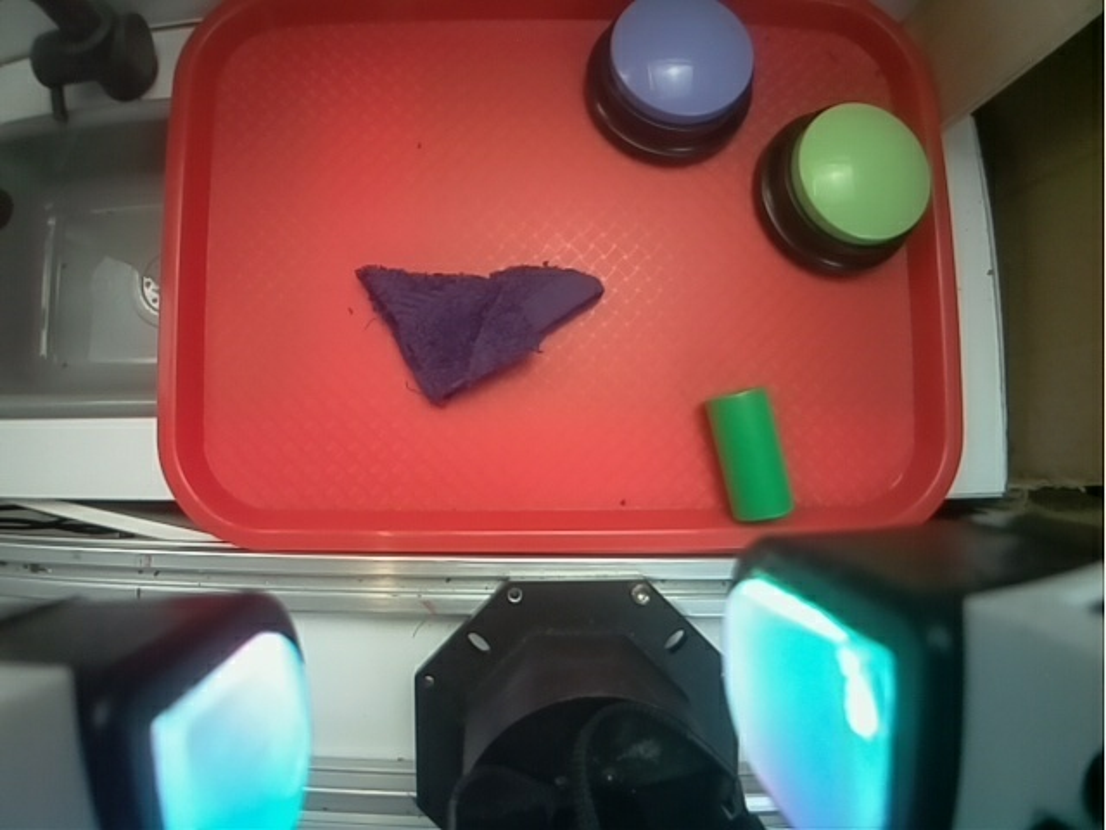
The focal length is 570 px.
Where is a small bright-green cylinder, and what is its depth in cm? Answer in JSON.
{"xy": [747, 453], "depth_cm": 26.7}
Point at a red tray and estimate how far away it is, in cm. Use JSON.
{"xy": [348, 156], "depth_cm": 29.3}
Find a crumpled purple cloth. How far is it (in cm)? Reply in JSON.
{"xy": [476, 319], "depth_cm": 26.9}
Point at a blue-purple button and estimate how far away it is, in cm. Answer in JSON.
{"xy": [683, 57], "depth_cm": 26.2}
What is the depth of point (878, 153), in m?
0.257
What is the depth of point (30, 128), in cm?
29.9
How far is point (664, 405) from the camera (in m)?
0.291
